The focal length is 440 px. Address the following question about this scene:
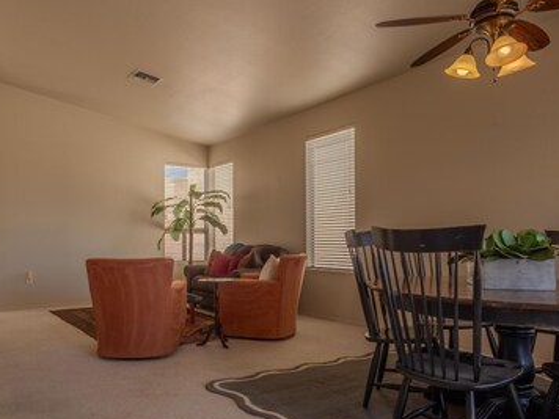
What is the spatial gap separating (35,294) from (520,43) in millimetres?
6121

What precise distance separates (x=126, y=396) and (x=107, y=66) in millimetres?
3851

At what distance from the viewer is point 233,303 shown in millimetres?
4237

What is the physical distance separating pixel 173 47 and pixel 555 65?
3262mm

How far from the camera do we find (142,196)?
7.05m

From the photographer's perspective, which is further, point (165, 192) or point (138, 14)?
point (165, 192)

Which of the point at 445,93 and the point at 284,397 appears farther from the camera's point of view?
the point at 445,93

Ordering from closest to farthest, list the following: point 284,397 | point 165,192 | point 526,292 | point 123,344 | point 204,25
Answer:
point 526,292, point 284,397, point 123,344, point 204,25, point 165,192

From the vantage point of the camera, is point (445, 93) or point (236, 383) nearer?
point (236, 383)

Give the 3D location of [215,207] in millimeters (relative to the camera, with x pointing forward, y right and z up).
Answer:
(7262, -1086, 3)

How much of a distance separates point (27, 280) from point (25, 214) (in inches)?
36.7

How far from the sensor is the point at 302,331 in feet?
15.4

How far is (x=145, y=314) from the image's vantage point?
11.1 ft

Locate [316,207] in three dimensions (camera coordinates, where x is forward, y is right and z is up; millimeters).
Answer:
(5905, 441, -5)

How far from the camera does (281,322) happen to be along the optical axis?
4258 millimetres

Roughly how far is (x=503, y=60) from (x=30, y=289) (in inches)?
237

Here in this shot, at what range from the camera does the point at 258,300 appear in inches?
165

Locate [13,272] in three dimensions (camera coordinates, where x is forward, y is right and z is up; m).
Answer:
(5.71, -3.71, -0.87)

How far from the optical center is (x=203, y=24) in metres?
4.00

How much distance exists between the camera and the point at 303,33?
4.12 meters

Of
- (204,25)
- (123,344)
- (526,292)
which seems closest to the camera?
(526,292)

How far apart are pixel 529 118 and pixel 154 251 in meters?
5.40

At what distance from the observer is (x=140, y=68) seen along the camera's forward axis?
5013mm
